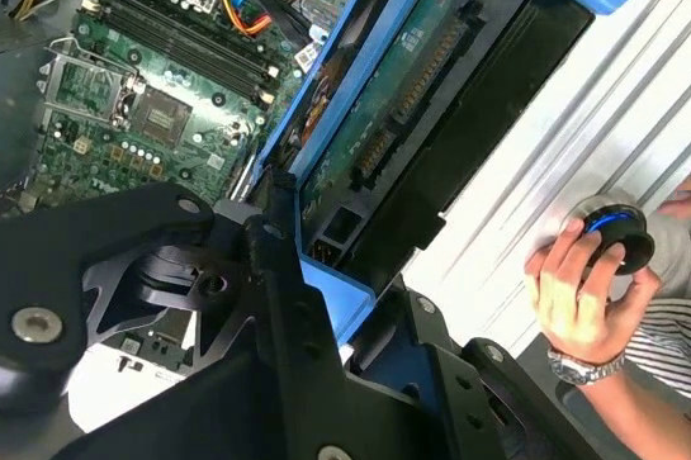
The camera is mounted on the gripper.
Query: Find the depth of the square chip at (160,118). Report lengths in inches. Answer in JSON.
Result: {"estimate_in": 16.9}
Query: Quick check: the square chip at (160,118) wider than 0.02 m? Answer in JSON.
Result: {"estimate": true}
